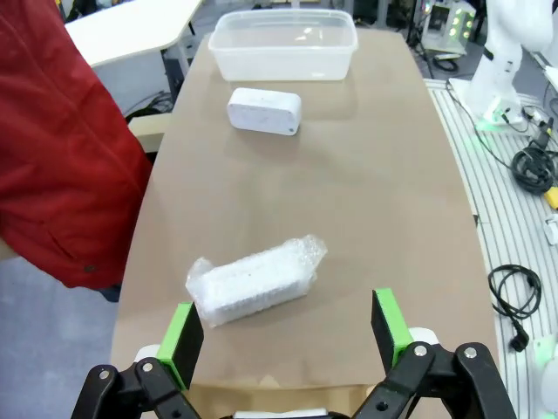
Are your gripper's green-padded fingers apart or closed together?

Apart

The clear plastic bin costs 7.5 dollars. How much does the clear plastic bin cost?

7.5 dollars

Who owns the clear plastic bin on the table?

I can't tell from the photo who owns the clear plastic bin.

Please tell me the depth of the spot at column 379, row 192 as seen from the camera. In m, please. No need to be exact. Just the number.

0.53

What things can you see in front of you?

I can see a clear plastic bin, a rounded white object, a white item in bubble wrap, a brown tabletop, black cables, a white robot arm and someone in red clothing.

